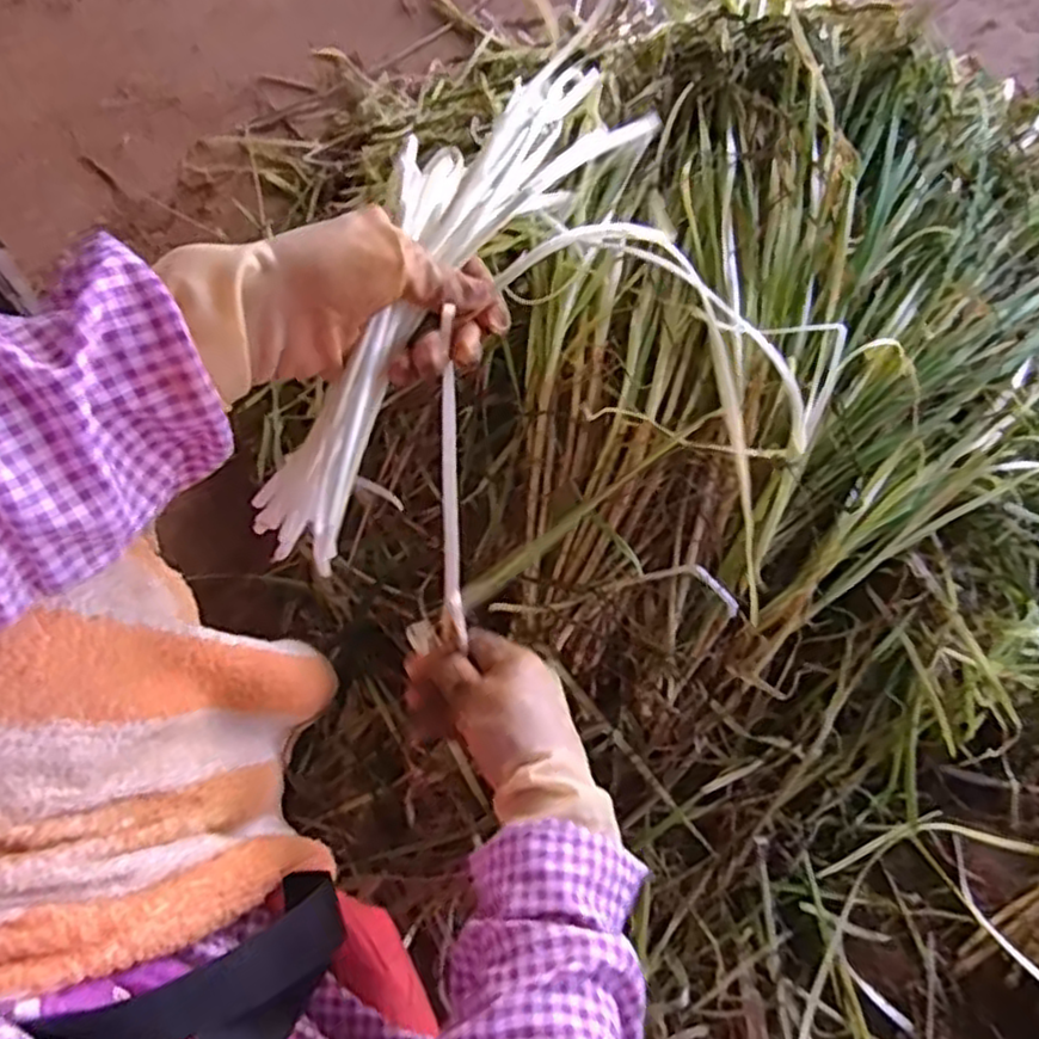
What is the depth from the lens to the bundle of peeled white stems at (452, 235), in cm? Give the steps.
Edges: (597, 71), (256, 534)
Actual size across the view ≈ 29.3 cm
Size in pixels = √((597 − 256)² + (534 − 71)²) = 575 px
Focal length ≈ 830 px
Depth = focal length × actual size ÷ size in pixels = 830 × 29.3 ÷ 575 = 42.3 cm
